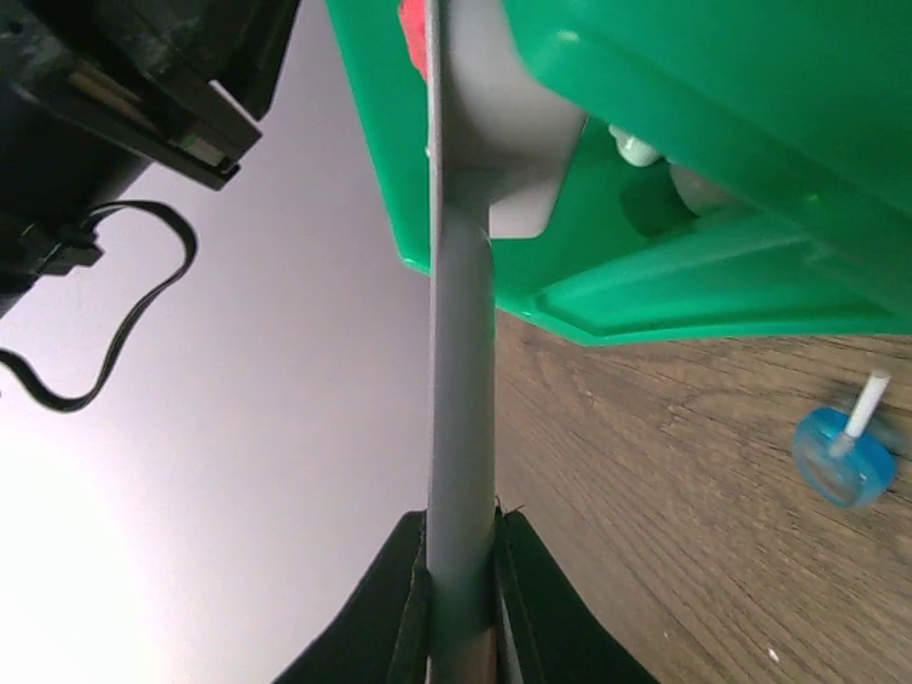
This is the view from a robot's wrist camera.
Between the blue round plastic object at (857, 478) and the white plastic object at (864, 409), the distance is 15 mm.
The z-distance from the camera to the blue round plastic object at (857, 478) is 117 mm.
